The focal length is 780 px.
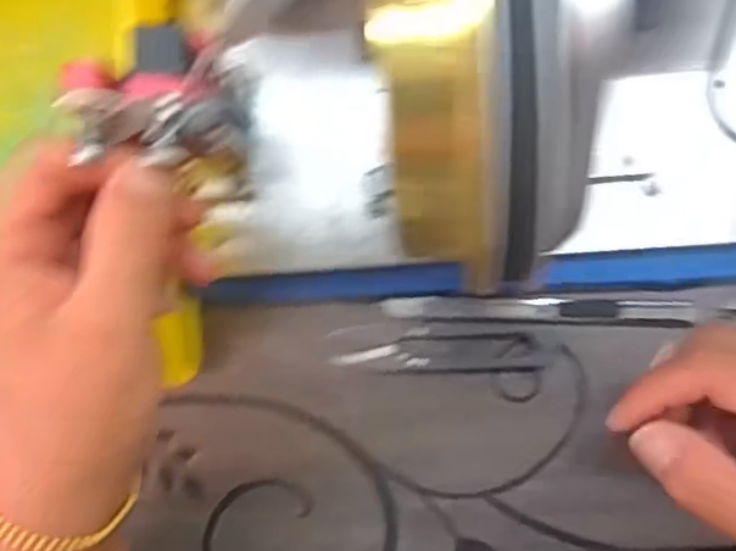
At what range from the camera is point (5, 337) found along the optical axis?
238mm

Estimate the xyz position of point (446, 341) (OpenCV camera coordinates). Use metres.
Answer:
(0.037, 0.031, 0.366)

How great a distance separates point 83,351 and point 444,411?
0.598 ft

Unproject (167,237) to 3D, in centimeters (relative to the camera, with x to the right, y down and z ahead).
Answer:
(-6.4, -1.2, 25.1)

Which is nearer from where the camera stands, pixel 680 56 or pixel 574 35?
pixel 574 35

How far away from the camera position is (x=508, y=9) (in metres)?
0.170

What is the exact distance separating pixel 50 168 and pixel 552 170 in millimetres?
157

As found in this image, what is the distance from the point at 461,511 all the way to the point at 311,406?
0.085m

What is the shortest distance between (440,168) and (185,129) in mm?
99

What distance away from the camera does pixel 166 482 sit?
14.91 inches

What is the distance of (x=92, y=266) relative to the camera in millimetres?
238

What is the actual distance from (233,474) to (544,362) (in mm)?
157

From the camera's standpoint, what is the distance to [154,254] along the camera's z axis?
0.805 ft

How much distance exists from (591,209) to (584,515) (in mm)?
145

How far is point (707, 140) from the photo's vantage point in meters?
0.347

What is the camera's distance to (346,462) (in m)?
0.368

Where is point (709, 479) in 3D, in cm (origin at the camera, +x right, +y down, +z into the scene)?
(11.9, 7.1, 27.3)

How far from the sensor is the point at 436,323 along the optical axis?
0.369 meters

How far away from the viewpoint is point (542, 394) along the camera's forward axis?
36.5cm

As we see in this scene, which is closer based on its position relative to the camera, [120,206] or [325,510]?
[120,206]

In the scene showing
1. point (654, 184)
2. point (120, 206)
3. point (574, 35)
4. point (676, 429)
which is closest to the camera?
point (574, 35)

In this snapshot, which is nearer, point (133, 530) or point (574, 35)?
point (574, 35)

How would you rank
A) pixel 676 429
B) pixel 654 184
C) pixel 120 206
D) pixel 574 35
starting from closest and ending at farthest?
pixel 574 35
pixel 120 206
pixel 676 429
pixel 654 184
